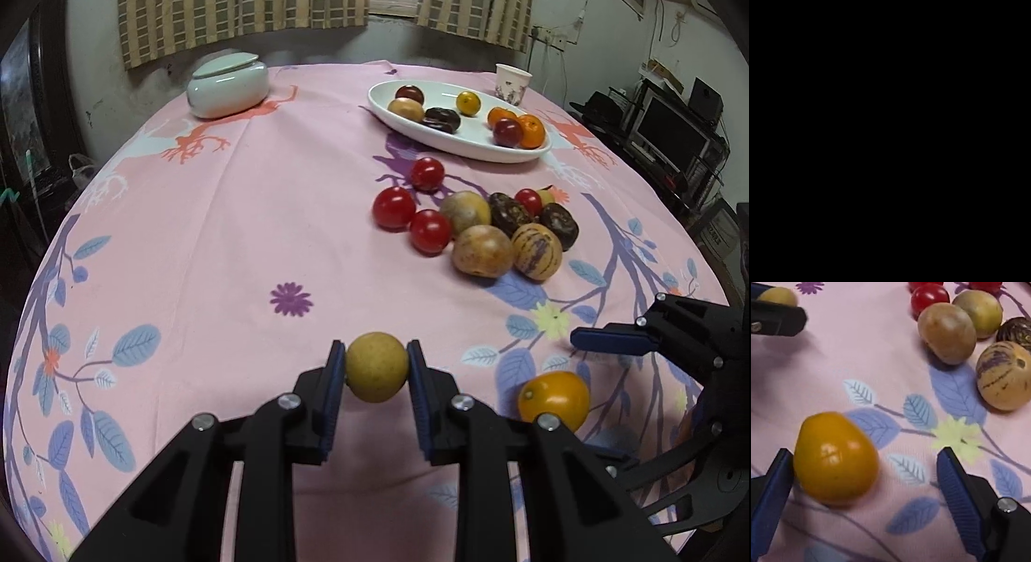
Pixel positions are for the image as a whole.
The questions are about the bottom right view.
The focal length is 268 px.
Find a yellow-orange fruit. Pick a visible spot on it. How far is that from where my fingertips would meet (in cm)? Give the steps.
Where the fingertips would meet: at (869, 458), depth ≈ 12.9 cm
Yellow-orange fruit: at (836, 457), depth ≈ 10.3 cm
Ahead = object depth - fingertip depth = 10.3 - 12.9 = -2.6 cm
Right of the fingertips ≈ -1.3 cm
Down from the fingertips ≈ -0.8 cm
Straight-line distance = sqrt(ahead^2 + right^2 + down^2) = sqrt((-2.6)^2 + (-1.3)^2 + (-0.8)^2) = 3.0 cm
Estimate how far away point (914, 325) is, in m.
0.196
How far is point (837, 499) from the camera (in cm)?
10.5
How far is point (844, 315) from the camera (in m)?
0.201
